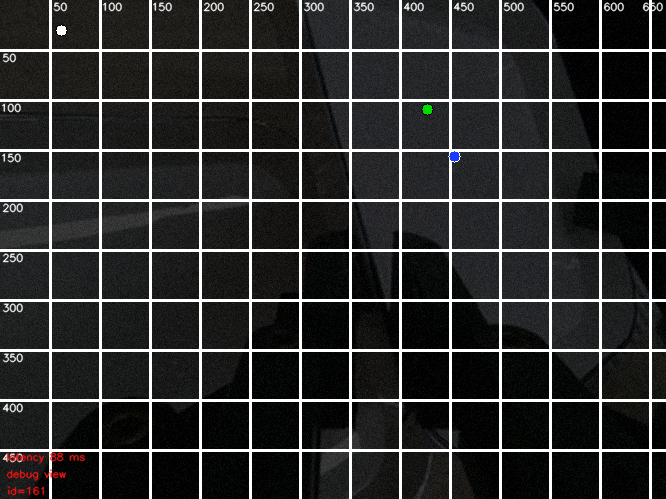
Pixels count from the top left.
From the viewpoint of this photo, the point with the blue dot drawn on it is 17.2 centimeters away.
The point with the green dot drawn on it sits 17.0 centimeters from the camera.
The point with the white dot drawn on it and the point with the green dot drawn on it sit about 14.8 centimeters from each other.
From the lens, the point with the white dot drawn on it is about 17.9 centimeters away.
